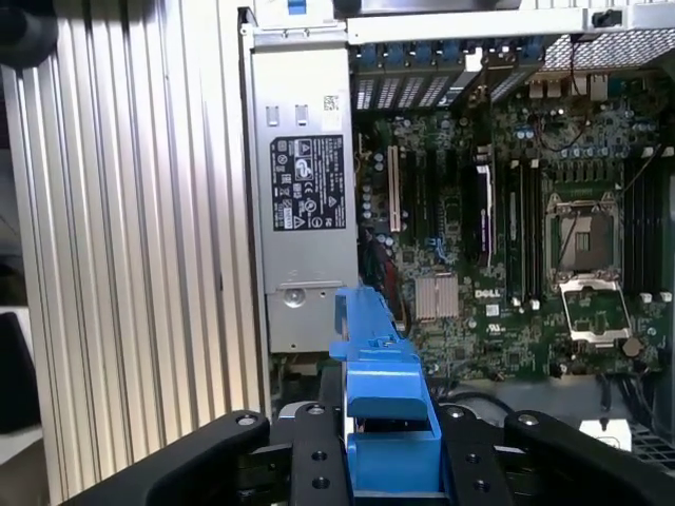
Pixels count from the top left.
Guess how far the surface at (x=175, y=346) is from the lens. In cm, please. Roughly 47.9 centimetres.
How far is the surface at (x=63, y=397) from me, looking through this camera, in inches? Roughly 19.2 inches.
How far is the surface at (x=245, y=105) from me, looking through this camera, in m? Roughly 0.286 metres.
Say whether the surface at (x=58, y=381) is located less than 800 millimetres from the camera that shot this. Yes.
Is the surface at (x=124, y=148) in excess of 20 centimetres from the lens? Yes.
